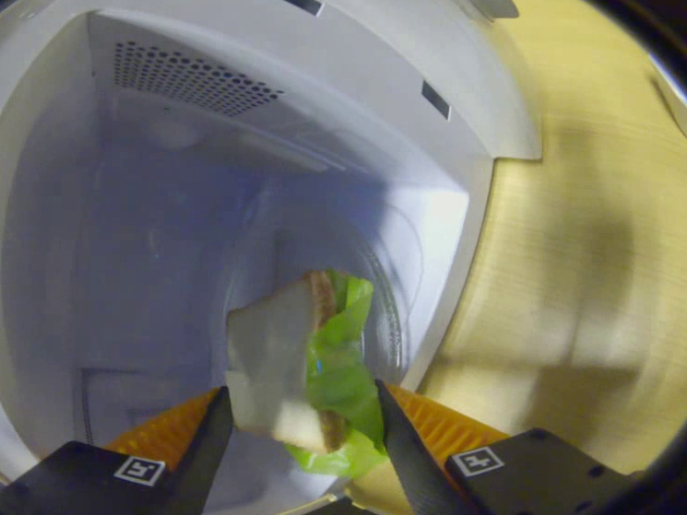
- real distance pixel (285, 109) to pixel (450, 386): 20.8 cm.
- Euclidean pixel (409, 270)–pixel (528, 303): 8.3 cm.
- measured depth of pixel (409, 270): 17.0 cm.
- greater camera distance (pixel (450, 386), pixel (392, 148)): Pixel (450, 386).
